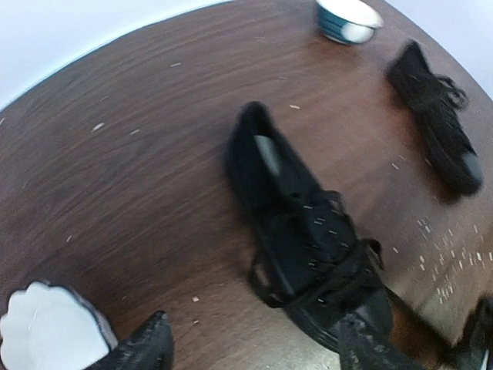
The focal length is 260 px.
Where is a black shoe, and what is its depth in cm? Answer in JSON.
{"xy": [320, 274], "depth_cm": 20.3}
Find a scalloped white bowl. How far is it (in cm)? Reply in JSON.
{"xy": [51, 329], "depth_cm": 16.6}
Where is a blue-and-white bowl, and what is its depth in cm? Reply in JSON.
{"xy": [350, 22], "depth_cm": 32.0}
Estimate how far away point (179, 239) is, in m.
0.243
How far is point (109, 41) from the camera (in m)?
0.346
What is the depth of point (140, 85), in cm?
31.0
